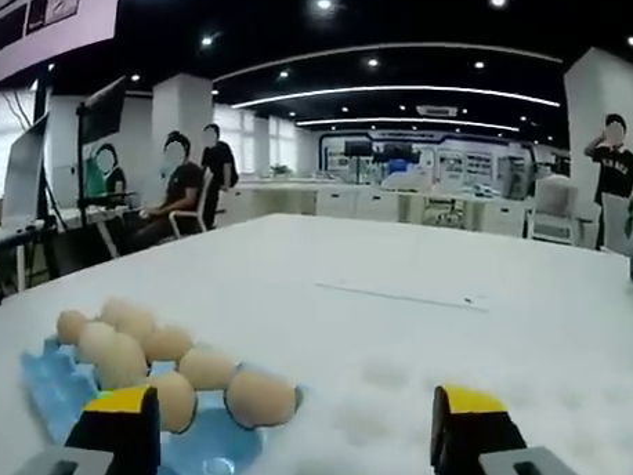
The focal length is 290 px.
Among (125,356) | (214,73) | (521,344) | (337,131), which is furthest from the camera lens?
(337,131)

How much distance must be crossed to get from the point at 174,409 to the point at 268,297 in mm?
265

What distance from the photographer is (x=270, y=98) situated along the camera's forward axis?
17.501 feet

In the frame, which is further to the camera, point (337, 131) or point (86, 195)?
point (337, 131)

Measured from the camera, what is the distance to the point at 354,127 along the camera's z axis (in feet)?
18.766

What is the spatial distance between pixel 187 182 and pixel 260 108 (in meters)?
4.392

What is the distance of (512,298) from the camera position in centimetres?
36.8

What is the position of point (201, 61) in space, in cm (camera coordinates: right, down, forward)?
(-169.8, -274.6, 363.1)

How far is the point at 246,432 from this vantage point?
0.131m

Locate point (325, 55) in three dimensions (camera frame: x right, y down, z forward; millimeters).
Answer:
(185, -2793, 3854)

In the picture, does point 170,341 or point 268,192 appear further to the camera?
point 268,192

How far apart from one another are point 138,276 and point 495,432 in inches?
21.47

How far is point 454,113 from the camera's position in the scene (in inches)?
200.39

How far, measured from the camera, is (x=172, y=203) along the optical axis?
2092 millimetres

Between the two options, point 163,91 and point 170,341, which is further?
point 163,91

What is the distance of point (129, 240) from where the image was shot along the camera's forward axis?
70.81 inches

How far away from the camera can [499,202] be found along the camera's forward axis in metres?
2.198

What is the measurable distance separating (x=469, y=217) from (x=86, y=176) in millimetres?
3026

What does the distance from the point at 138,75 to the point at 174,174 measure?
10.012 ft

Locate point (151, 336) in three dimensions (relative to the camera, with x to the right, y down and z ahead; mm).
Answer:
(-127, 75, 190)

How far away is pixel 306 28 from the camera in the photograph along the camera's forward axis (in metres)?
3.092

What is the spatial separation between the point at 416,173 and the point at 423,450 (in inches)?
119.47

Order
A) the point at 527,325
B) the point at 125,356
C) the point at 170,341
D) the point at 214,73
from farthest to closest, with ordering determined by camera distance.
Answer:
the point at 214,73, the point at 527,325, the point at 170,341, the point at 125,356
